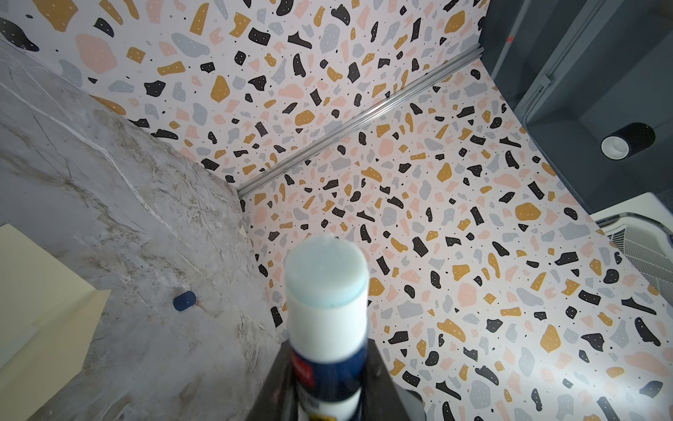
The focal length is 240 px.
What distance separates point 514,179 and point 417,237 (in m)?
0.33

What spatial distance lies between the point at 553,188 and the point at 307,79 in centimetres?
76.8

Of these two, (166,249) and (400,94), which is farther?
(400,94)

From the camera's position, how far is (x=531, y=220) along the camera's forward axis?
2.241 ft

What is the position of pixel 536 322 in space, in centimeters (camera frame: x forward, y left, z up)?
(62.1, -54.1, -24.7)

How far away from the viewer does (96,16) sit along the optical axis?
0.38m

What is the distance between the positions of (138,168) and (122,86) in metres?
0.16

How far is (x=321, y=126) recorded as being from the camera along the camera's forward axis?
0.79m

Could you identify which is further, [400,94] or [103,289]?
[400,94]

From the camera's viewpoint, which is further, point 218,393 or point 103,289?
point 218,393

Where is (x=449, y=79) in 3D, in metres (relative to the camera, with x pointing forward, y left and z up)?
(0.800, -0.401, 0.453)

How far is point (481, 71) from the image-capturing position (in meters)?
0.78

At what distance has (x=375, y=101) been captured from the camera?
0.80 metres

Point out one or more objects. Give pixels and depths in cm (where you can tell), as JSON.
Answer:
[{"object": "envelope", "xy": [36, 291]}, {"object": "stick", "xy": [326, 291], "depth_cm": 5.7}]

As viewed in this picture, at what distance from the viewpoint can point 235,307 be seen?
1.817 feet

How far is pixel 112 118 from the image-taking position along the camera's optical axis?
1.505 ft

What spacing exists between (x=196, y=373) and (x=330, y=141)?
2.317ft

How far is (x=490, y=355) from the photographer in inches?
24.56
